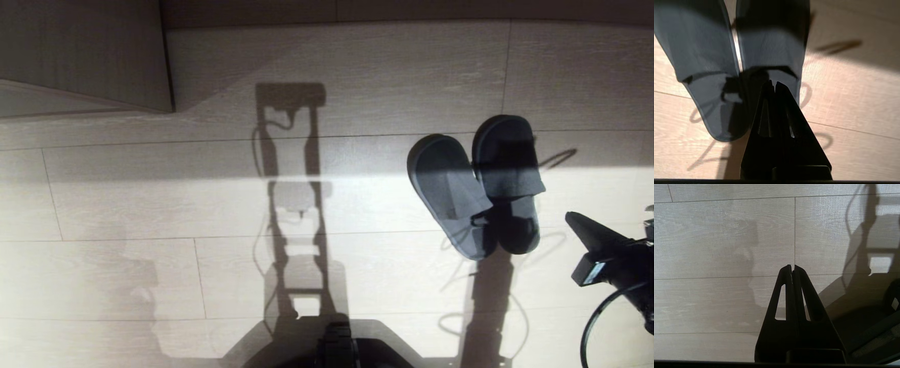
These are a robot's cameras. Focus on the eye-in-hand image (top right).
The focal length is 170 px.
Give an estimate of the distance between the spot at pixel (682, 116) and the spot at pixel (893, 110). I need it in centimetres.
about 38.9 cm
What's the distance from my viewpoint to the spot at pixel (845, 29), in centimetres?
about 27.7 cm
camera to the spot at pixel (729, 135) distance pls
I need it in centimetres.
about 28.3 cm
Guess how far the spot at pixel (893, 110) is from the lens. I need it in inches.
about 13.0 in
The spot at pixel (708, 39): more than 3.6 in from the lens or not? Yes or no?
yes
